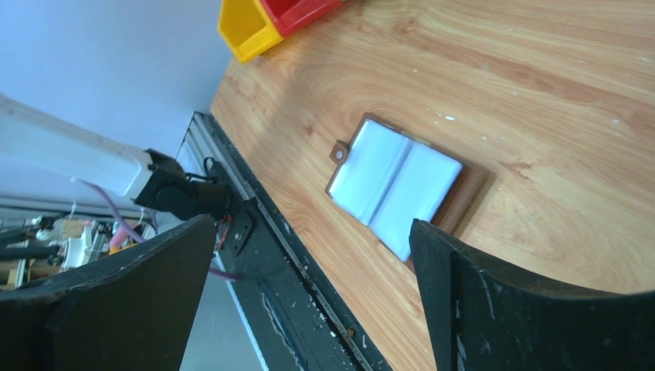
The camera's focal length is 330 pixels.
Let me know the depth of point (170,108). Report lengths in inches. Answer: 28.9
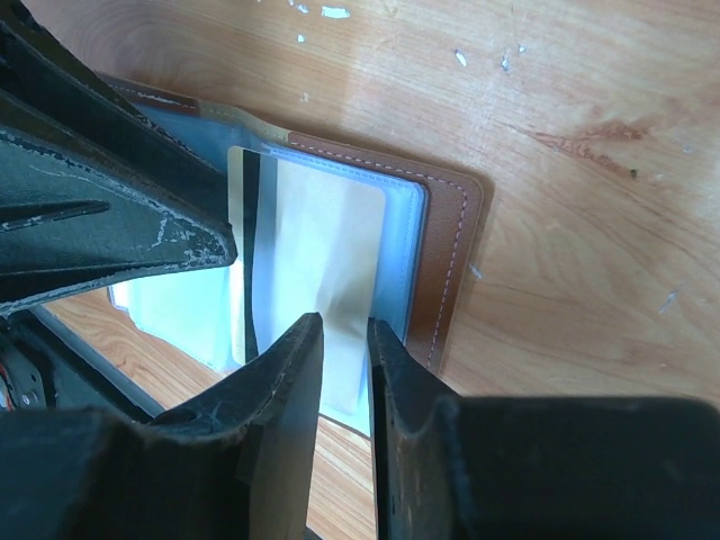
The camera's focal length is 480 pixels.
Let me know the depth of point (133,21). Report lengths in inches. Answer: 6.7
